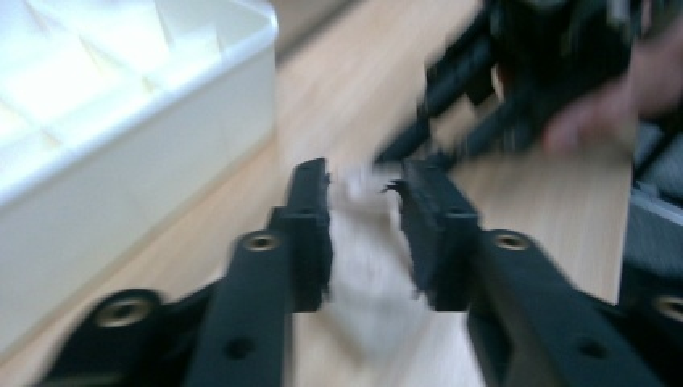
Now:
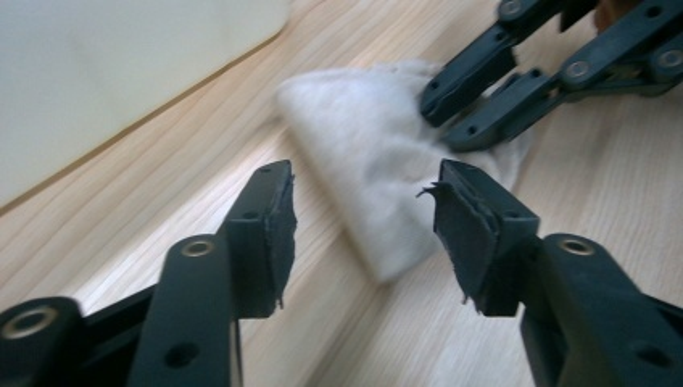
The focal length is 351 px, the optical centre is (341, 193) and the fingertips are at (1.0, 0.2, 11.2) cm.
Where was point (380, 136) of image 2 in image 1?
[344, 233]
